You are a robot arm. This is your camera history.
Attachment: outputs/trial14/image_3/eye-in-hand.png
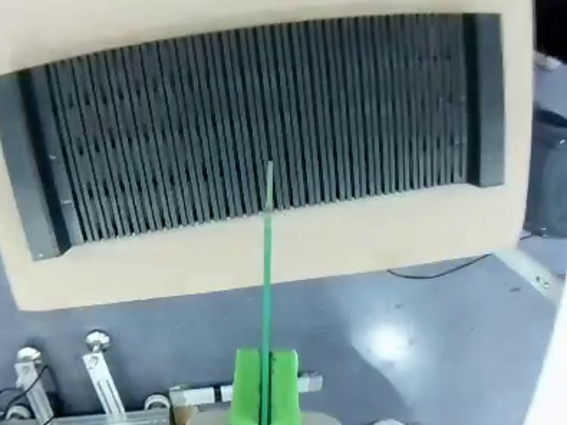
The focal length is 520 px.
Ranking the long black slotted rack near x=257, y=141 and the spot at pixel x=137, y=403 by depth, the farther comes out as the spot at pixel x=137, y=403.
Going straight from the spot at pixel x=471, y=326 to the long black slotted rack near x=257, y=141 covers 1.553 m.
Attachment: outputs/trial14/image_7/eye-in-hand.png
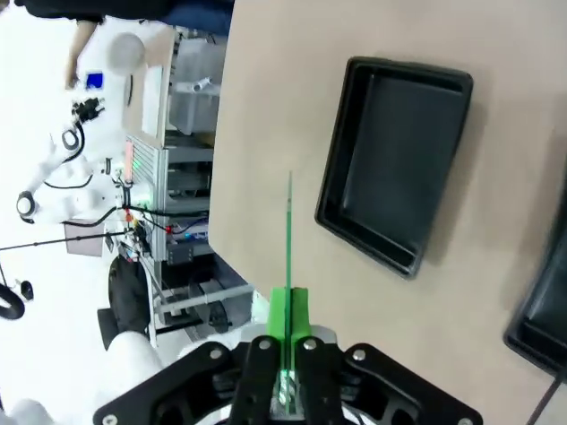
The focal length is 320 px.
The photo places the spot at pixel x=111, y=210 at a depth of 1.464 m.
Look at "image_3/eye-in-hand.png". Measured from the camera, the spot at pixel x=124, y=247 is 0.509 m away.
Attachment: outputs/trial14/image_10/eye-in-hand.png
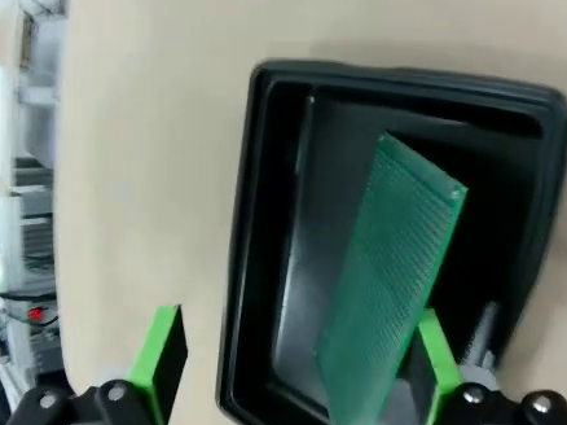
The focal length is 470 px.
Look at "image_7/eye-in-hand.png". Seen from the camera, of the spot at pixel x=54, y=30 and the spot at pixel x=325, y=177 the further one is the spot at pixel x=54, y=30.
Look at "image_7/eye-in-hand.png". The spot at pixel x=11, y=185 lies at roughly 2.059 m from the camera.
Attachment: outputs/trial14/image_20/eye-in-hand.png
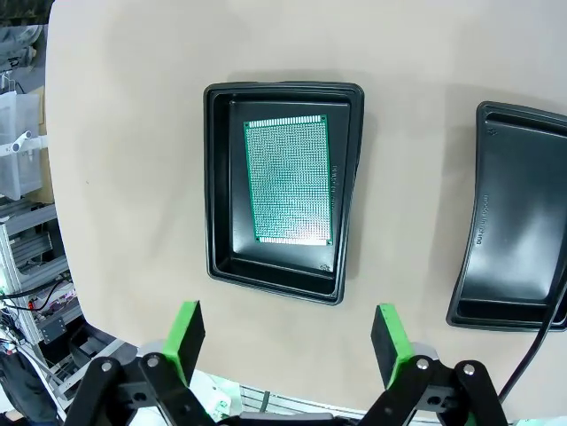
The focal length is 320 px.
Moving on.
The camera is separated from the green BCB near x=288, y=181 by 0.293 m.
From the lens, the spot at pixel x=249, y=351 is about 0.374 m away.
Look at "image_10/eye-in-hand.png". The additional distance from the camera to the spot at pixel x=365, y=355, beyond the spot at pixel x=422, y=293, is 0.034 m.
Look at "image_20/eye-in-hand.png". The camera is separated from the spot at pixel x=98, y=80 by 0.340 m.
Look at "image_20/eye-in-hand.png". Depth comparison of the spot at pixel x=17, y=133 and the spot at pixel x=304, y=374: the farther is the spot at pixel x=17, y=133.
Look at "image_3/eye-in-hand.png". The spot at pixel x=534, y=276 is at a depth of 0.844 m.
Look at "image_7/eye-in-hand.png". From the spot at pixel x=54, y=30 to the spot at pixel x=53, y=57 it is 0.253 m.
